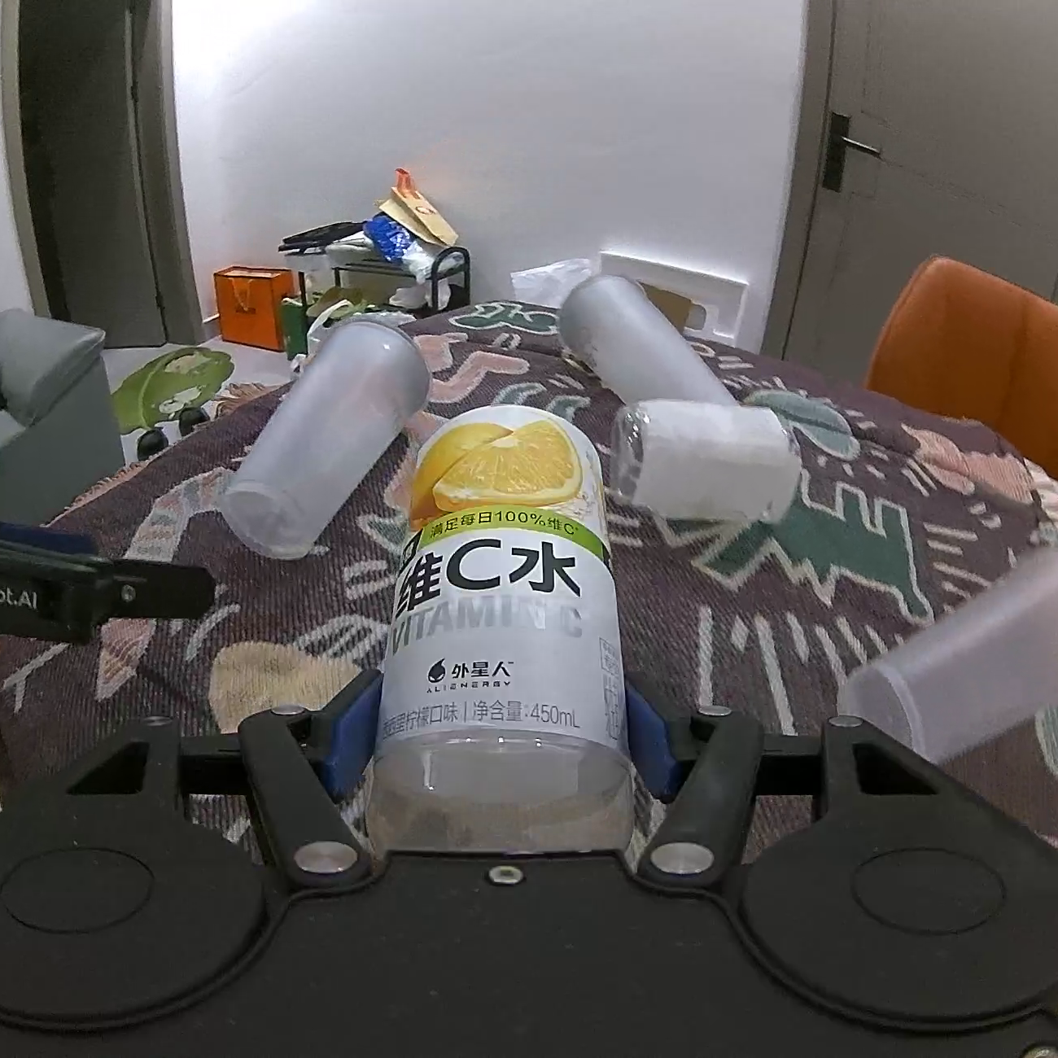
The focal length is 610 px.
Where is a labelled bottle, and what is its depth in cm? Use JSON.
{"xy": [503, 725], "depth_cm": 10.3}
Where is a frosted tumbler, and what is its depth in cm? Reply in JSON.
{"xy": [354, 398], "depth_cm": 33.9}
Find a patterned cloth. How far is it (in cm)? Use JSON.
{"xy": [915, 509], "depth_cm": 37.2}
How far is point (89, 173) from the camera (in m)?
2.00
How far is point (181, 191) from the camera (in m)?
2.10
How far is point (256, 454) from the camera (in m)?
0.31
